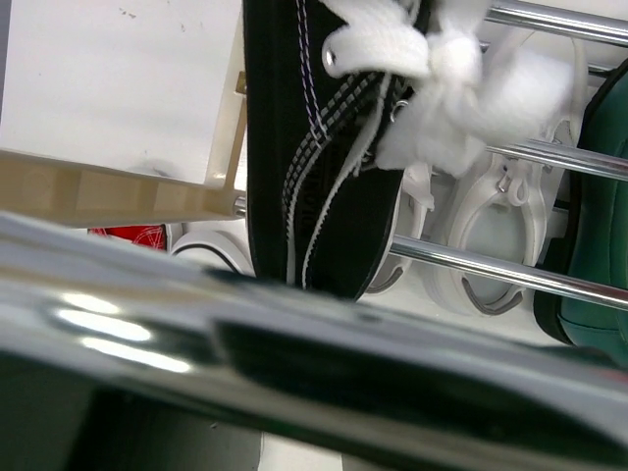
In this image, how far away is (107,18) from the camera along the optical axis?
37.6cm

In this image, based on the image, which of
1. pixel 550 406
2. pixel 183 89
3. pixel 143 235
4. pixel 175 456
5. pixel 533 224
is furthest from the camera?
pixel 183 89

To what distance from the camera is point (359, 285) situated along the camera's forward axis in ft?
0.392

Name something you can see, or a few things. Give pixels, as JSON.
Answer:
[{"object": "held black sneaker", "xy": [294, 148]}]

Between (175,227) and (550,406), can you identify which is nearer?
(550,406)

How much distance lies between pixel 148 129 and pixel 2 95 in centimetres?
16.2

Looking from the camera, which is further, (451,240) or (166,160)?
(166,160)

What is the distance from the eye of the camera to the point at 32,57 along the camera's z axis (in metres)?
0.386

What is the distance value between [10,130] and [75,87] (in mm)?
85

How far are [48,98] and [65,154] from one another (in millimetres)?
59

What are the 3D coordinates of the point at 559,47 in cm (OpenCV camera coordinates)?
(17.7, -14.1, 27.7)

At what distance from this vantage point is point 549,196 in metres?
0.279

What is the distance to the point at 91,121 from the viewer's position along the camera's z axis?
38.6 cm

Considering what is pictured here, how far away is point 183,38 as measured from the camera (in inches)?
14.62

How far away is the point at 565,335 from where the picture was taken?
0.967 feet

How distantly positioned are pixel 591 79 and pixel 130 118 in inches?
16.68

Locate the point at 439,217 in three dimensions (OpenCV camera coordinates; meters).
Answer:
(0.088, -0.017, 0.276)

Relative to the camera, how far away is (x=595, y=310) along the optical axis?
0.844 feet
